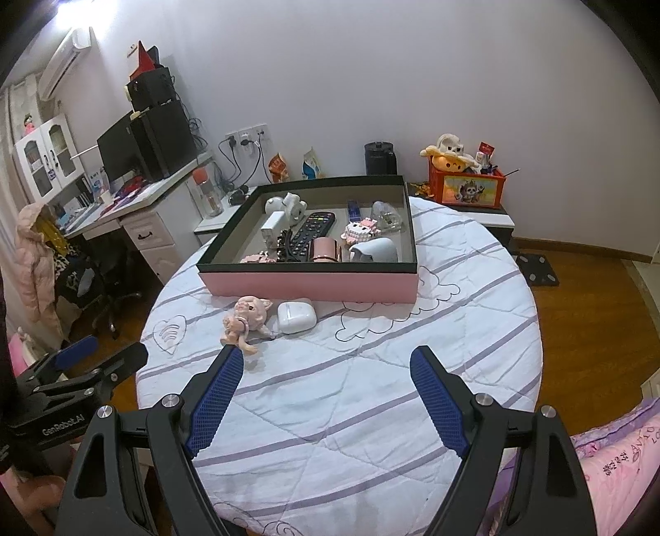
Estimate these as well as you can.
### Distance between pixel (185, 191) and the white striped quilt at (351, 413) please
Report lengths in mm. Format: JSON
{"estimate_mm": 1227}

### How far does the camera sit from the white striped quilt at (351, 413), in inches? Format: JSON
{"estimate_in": 8.1}

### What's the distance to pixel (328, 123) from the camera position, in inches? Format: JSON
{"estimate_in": 40.5}

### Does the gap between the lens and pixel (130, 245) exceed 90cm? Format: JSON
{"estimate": true}

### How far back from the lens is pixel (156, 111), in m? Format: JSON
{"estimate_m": 0.784}

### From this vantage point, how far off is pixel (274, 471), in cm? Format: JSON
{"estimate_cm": 17.3}

